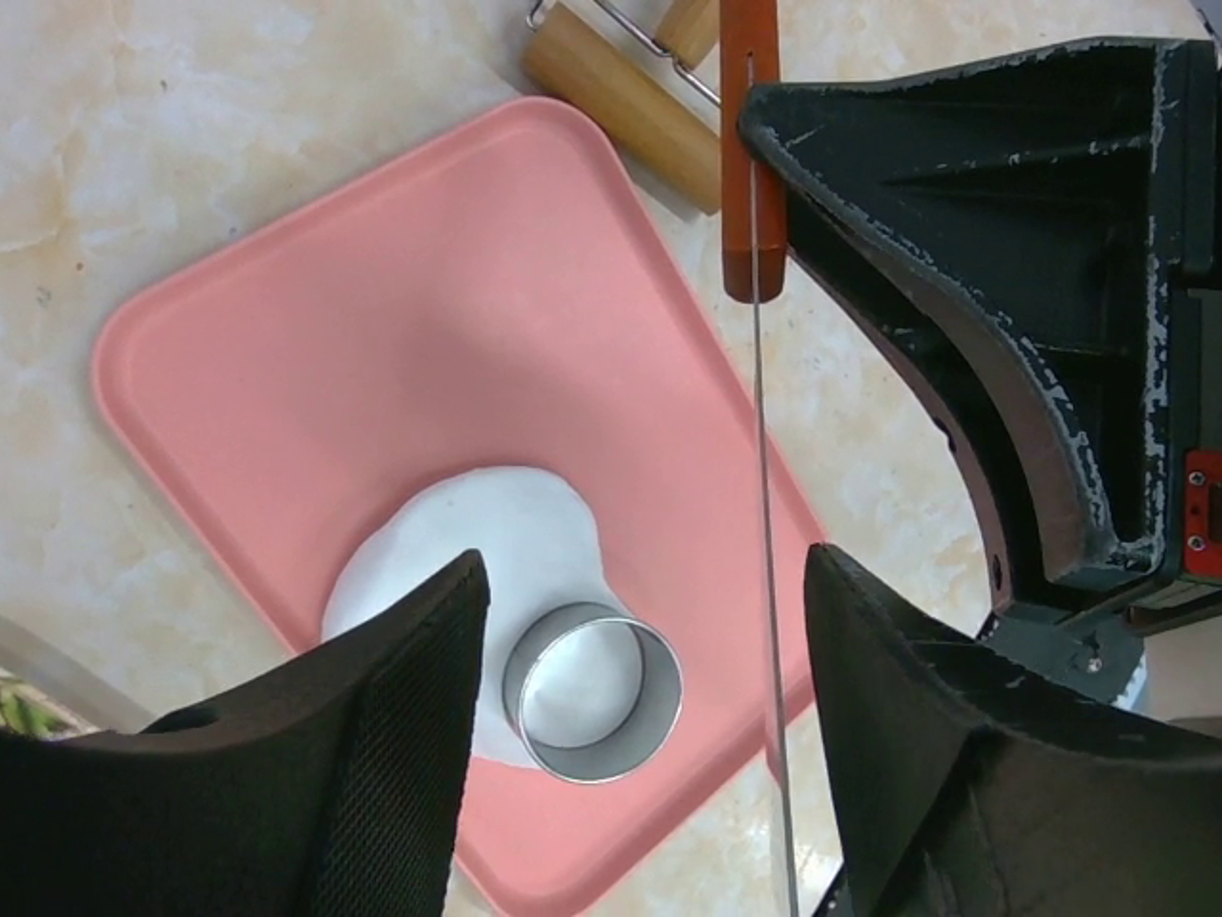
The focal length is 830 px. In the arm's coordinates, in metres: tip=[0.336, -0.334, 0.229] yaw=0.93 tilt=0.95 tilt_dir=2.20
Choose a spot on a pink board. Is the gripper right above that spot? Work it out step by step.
Pink board: at (400, 287)
Spot straight below the gripper: (462, 515)
Gap right in the picture ≈ -0.025 m
Gap up in the picture ≈ 0.091 m
Picture right, in the arm's axes = (cos(yaw), sin(yaw)) = (cos(0.93), sin(0.93)) = (0.598, 0.802)
Picture up, in the arm's axes = (-sin(yaw), cos(yaw)) = (-0.802, 0.598)
Move = gap right × picture right + gap up × picture up = -0.025 × (0.598, 0.802) + 0.091 × (-0.802, 0.598) = (-0.088, 0.034) m
Target = tip + move = (0.336, -0.334) + (-0.088, 0.034) = (0.248, -0.300) m
Distance to move = √((-0.088)² + 0.034²) = 0.094 m
Lined up (within 0.02 m)? 0.094 ≥ 0.02, so no
